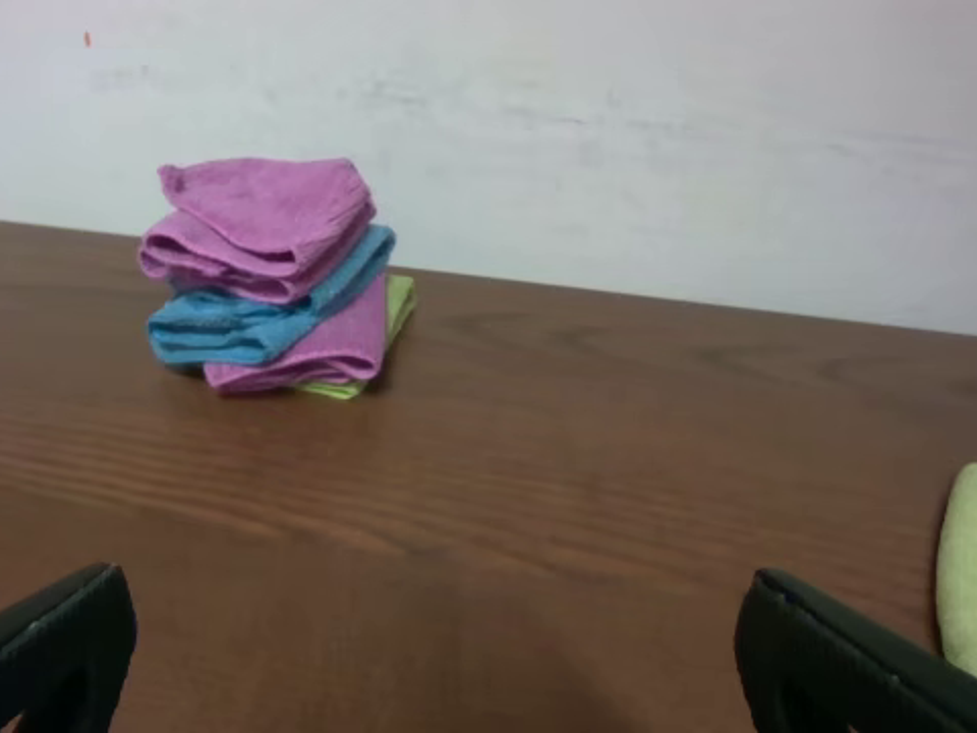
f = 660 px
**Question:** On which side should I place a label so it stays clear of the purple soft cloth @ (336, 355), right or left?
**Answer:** Right

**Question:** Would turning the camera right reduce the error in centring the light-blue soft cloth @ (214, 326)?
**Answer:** No

